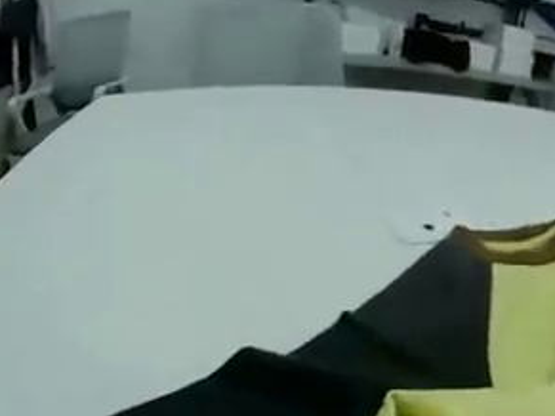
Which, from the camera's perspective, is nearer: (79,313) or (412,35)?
(79,313)

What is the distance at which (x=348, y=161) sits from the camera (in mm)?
455

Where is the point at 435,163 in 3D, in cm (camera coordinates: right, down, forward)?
(18.8, -5.7, 46.2)

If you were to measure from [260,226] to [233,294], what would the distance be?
0.09 m

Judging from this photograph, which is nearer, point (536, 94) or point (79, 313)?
point (79, 313)

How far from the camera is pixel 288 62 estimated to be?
1.13 meters

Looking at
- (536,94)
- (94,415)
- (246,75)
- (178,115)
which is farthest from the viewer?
(536,94)

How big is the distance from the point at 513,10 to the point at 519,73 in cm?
72.7

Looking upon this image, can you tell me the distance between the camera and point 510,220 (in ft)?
1.10

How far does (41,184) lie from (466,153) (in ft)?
1.77

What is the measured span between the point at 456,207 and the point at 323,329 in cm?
21.1

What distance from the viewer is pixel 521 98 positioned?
2311mm

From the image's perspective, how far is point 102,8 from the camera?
185.2 centimetres

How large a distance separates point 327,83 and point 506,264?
3.249 ft

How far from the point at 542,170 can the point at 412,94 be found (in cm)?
41.9

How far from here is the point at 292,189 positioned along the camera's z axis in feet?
1.26

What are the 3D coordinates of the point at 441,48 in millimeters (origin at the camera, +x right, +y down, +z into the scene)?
(766, -817, 1796)

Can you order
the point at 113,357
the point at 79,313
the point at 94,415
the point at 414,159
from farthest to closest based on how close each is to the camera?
the point at 414,159 > the point at 79,313 > the point at 113,357 > the point at 94,415

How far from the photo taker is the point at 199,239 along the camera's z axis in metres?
0.31

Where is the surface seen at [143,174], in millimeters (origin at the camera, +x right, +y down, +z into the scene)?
(-147, -38, 424)

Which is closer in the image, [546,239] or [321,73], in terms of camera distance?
[546,239]

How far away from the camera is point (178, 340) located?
217mm

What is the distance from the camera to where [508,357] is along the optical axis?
0.606 ft
